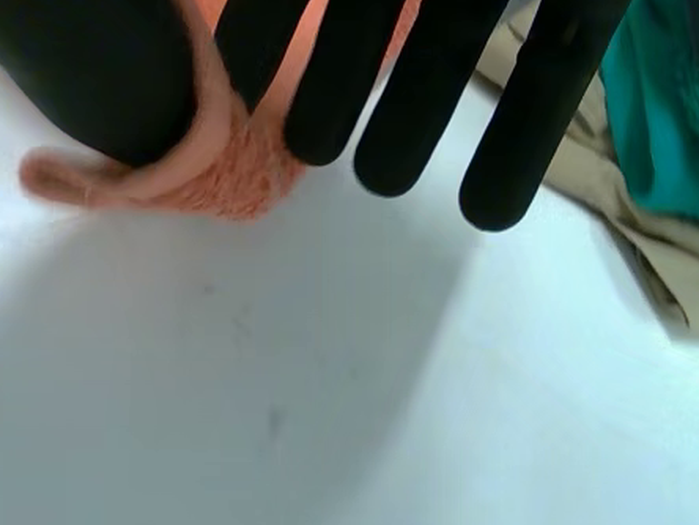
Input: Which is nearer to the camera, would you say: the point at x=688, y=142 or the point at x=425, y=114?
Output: The point at x=425, y=114
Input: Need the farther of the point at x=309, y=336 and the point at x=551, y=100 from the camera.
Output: The point at x=309, y=336
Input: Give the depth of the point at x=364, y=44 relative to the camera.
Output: 128 millimeters
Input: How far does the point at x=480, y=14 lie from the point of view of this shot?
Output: 125 millimeters
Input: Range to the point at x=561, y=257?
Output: 212 millimeters
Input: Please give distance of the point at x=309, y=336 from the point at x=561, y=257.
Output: 104 millimeters
